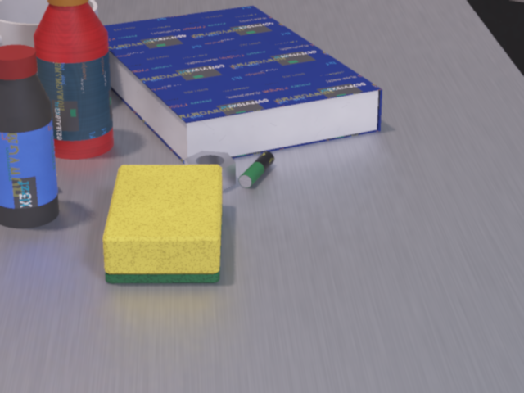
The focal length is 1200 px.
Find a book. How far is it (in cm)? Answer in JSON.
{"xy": [236, 83], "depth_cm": 93.5}
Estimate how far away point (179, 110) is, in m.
0.886
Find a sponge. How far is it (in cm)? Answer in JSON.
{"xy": [164, 224], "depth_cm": 72.9}
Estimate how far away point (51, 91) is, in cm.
87.1
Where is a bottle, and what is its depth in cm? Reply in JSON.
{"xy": [25, 143], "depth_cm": 76.7}
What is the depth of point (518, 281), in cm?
73.2
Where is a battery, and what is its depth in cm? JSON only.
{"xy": [256, 169], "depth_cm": 85.4}
